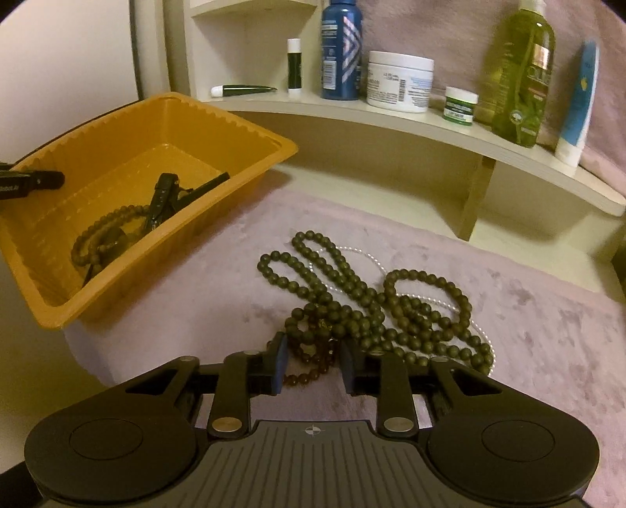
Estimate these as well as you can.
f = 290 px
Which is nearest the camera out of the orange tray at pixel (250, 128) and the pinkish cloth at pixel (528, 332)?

the pinkish cloth

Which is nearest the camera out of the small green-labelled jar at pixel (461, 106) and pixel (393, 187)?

the small green-labelled jar at pixel (461, 106)

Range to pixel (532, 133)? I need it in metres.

0.193 m

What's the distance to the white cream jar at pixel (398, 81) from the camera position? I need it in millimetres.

222 mm

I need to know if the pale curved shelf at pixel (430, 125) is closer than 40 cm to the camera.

yes

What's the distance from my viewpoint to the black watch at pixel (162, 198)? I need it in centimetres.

22.9 cm

